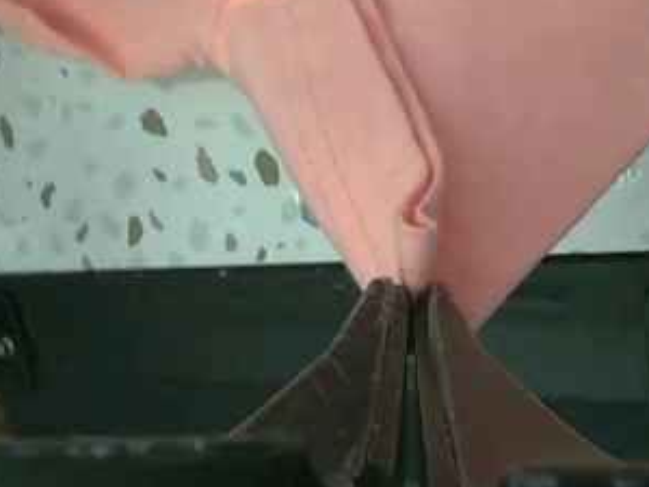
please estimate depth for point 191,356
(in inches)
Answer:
approximately 20 in
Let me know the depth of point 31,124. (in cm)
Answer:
approximately 53 cm
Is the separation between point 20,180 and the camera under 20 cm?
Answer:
nope
